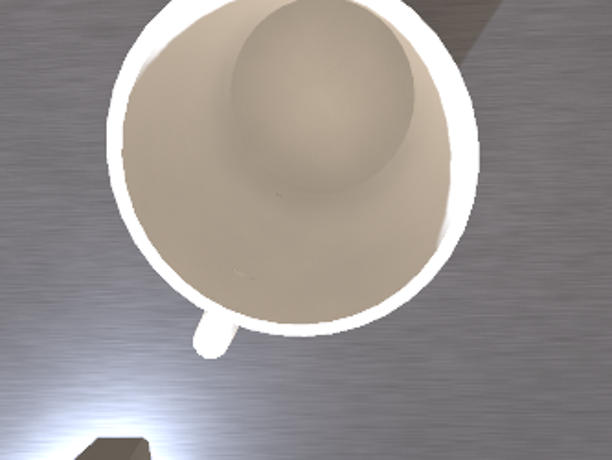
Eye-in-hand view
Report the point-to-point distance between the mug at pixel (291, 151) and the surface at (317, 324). 10.9 centimetres
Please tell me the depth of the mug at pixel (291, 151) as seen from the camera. 22.0 centimetres
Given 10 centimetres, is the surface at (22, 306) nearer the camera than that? no
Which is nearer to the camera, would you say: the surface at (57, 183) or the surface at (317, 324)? the surface at (317, 324)
